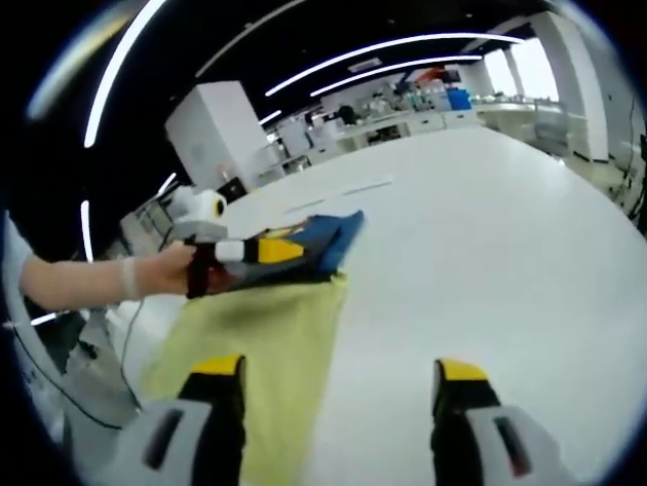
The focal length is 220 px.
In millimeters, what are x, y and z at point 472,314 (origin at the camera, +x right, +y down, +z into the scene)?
(124, 58, 141)

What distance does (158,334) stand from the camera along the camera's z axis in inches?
13.74

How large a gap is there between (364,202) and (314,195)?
0.22 m

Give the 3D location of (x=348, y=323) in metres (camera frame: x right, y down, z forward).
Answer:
(0.024, 0.077, 0.196)

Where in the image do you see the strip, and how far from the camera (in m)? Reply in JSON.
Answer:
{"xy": [351, 189], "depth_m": 0.520}

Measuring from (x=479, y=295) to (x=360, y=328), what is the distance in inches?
4.50

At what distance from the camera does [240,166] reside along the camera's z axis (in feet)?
8.70

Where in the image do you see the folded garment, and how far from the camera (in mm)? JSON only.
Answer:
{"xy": [316, 241], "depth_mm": 329}

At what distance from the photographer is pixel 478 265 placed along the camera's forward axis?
0.583 feet

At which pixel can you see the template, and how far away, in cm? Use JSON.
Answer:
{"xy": [254, 344], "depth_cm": 21.6}

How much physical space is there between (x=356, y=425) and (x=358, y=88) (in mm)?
7012

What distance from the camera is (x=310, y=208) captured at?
530mm

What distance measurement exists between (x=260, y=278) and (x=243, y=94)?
12.317ft

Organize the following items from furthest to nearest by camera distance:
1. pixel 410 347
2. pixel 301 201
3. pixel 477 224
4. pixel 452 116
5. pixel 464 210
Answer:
pixel 452 116 > pixel 301 201 > pixel 464 210 > pixel 477 224 > pixel 410 347

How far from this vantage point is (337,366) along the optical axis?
0.16 metres

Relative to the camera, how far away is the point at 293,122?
2.25 meters

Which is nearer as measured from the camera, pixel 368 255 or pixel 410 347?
pixel 410 347

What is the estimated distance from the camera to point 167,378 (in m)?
0.22

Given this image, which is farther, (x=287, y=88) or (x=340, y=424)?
(x=287, y=88)

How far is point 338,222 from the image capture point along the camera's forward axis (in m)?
0.37
